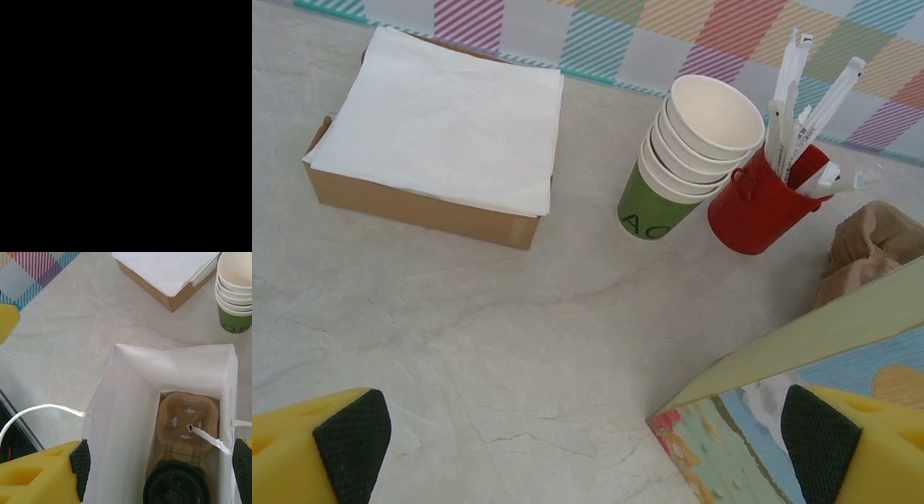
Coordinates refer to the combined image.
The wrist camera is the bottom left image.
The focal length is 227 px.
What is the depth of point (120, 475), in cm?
27.9
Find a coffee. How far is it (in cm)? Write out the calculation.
Location: (177, 490)
Edges: (146, 482), (205, 482)
Size in the image = 205 − 146 = 59 px
Physical size ≈ 7.8 cm
Depth = focal length × physical size ÷ size in the image = 227 × 7.8 ÷ 59 = 30.0 cm
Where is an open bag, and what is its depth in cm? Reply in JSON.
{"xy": [171, 365], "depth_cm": 24.1}
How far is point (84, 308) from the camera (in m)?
0.584
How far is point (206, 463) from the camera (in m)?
0.393
